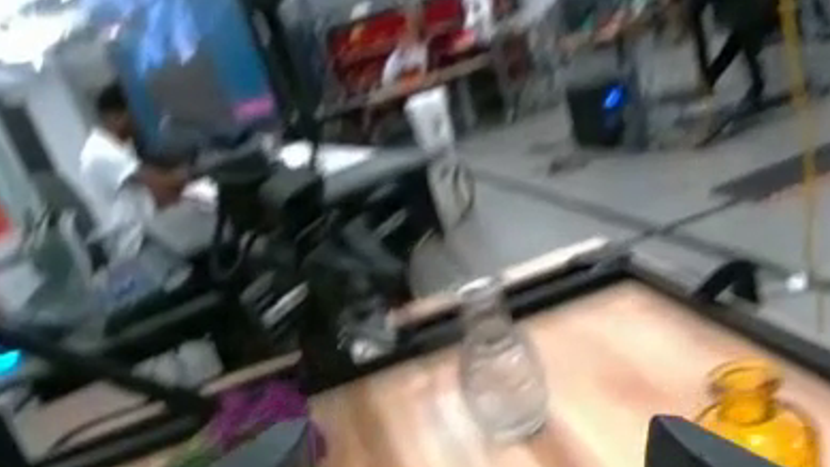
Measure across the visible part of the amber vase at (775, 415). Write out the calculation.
True size ≈ 5.9 cm
Edges: (709, 382), (818, 437)
Apparent size = √((818 − 709)² + (437 − 382)²) = 122 px
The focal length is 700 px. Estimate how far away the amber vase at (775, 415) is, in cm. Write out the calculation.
Distance from the camera = focal length × true size ÷ apparent size = 700 × 5.9 ÷ 122 = 33.9 cm
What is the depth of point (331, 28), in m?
5.014
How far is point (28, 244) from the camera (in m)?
1.357
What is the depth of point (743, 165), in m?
4.083
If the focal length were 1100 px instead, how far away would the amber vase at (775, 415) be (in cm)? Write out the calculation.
Distance from the camera = focal length × true size ÷ apparent size = 1100 × 5.9 ÷ 122 = 53.2 cm
